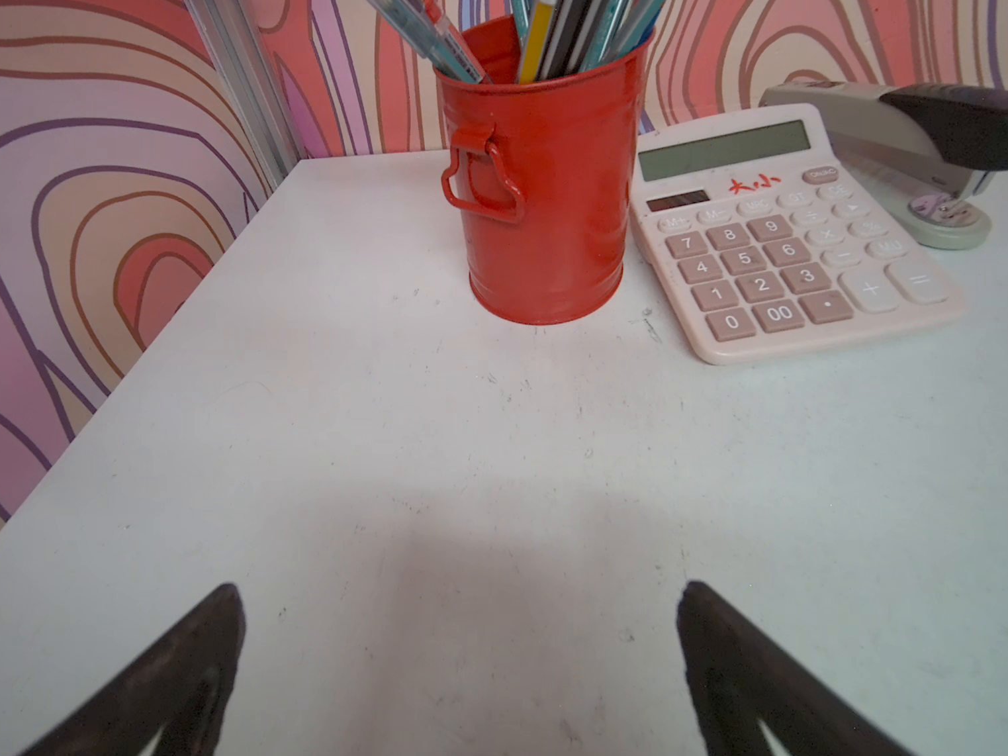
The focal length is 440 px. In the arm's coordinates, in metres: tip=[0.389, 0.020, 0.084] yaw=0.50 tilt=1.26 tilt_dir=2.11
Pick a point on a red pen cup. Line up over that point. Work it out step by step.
Red pen cup: pixel (543, 196)
Where the gripper would land: (486, 695)
Gap right in the picture ≈ 0.040 m
Gap up in the picture ≈ 0.152 m
Picture right, in the arm's axes = (cos(yaw), sin(yaw)) = (cos(0.50), sin(0.50)) = (0.878, 0.479)
Picture up, in the arm's axes = (-sin(yaw), cos(yaw)) = (-0.479, 0.878)
Move = gap right × picture right + gap up × picture up = 0.040 × (0.878, 0.479) + 0.152 × (-0.479, 0.878) = (-0.038, 0.153) m
Target = tip + move = (0.389, 0.020) + (-0.038, 0.153) = (0.351, 0.173) m
Length of the move = √((-0.038)² + 0.153²) = 0.158 m
Already lined up (within 0.02 m)? 0.158 ≥ 0.02, so no
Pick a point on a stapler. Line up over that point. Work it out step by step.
Stapler: pixel (920, 141)
Where the gripper would land: (486, 695)
Gap right in the picture ≈ 0.241 m
Gap up in the picture ≈ 0.202 m
Picture right, in the arm's axes = (cos(yaw), sin(yaw)) = (cos(0.50), sin(0.50)) = (0.878, 0.479)
Picture up, in the arm's axes = (-sin(yaw), cos(yaw)) = (-0.479, 0.878)
Move = gap right × picture right + gap up × picture up = 0.241 × (0.878, 0.479) + 0.202 × (-0.479, 0.878) = (0.115, 0.293) m
Target = tip + move = (0.389, 0.020) + (0.115, 0.293) = (0.504, 0.313) m
Length of the move = √(0.115² + 0.293²) = 0.315 m
Already lined up (within 0.02 m)? 0.315 ≥ 0.02, so no
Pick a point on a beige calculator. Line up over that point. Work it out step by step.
Beige calculator: pixel (785, 243)
Where the gripper would land: (486, 695)
Gap right in the picture ≈ 0.163 m
Gap up in the picture ≈ 0.165 m
Picture right, in the arm's axes = (cos(yaw), sin(yaw)) = (cos(0.50), sin(0.50)) = (0.878, 0.479)
Picture up, in the arm's axes = (-sin(yaw), cos(yaw)) = (-0.479, 0.878)
Move = gap right × picture right + gap up × picture up = 0.163 × (0.878, 0.479) + 0.165 × (-0.479, 0.878) = (0.064, 0.223) m
Target = tip + move = (0.389, 0.020) + (0.064, 0.223) = (0.453, 0.243) m
Length of the move = √(0.064² + 0.223²) = 0.232 m
Already lined up (within 0.02 m)? 0.232 ≥ 0.02, so no
